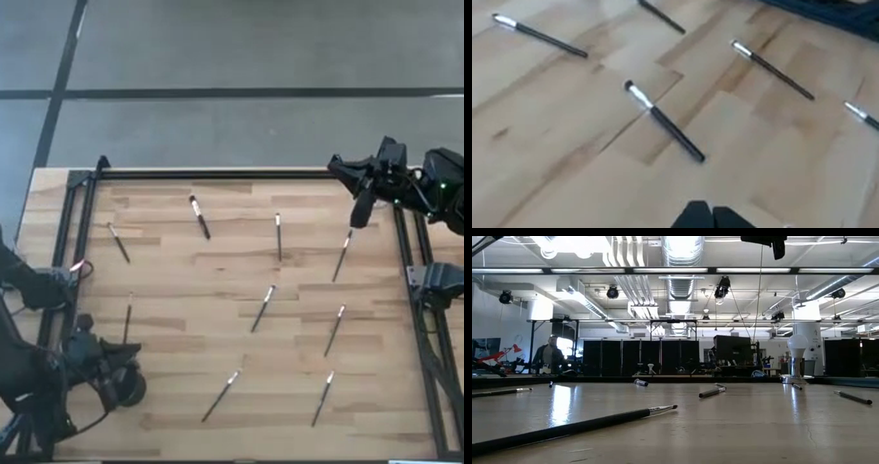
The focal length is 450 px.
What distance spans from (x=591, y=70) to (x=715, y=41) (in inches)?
7.17

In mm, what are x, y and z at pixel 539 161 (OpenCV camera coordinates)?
(-115, 40, 381)

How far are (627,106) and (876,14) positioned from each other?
0.419 metres

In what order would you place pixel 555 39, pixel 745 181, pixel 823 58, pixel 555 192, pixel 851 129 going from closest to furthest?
1. pixel 555 192
2. pixel 745 181
3. pixel 851 129
4. pixel 555 39
5. pixel 823 58

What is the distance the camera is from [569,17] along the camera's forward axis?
594mm

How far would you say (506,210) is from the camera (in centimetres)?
33.4

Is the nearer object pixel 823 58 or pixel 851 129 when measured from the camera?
pixel 851 129

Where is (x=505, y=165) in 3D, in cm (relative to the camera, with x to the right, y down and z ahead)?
(-14.1, 4.3, 37.0)

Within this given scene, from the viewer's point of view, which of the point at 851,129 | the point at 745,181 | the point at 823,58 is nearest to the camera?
the point at 745,181

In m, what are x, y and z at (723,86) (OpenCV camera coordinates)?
(0.054, -0.031, 0.519)

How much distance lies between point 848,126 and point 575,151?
0.958 feet

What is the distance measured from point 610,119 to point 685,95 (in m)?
0.094

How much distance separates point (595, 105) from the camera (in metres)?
0.454

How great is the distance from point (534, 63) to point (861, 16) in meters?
0.473

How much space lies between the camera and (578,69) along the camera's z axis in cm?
50.1

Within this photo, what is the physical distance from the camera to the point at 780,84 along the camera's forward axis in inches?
21.29

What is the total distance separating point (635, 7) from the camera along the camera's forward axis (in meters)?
0.646

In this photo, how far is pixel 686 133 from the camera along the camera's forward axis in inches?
17.36

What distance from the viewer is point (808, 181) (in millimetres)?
410

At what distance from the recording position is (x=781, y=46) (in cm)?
61.8

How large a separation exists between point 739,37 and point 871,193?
291 millimetres

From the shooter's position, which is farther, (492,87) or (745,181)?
(492,87)
